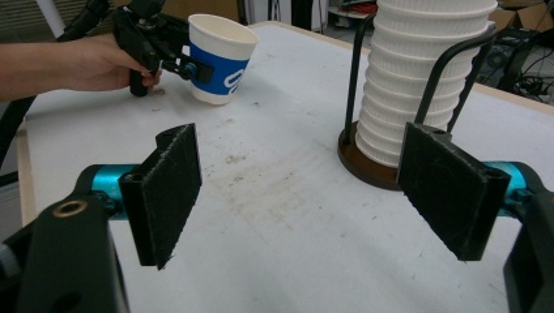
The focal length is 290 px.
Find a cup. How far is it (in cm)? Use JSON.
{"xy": [224, 42], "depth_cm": 32.1}
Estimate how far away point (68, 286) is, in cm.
4.6
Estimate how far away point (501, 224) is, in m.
0.221
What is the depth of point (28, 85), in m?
0.324
